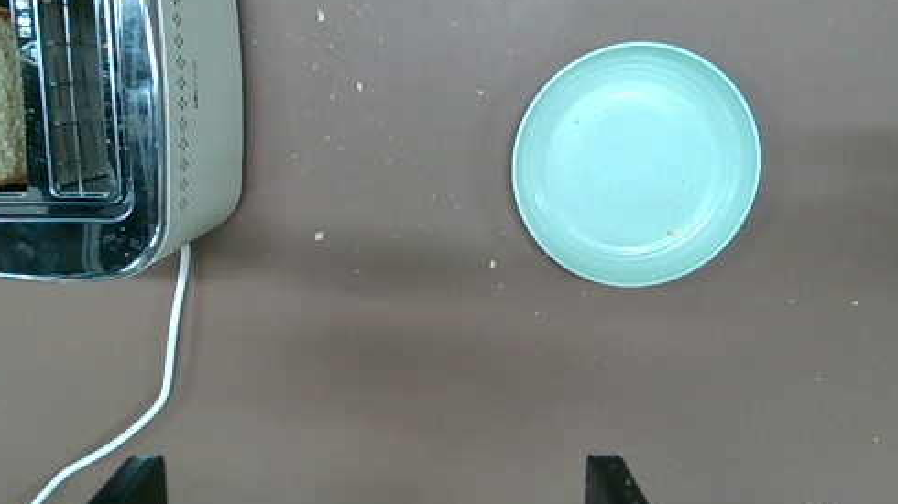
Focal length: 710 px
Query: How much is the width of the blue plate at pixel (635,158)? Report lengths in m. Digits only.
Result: 0.197
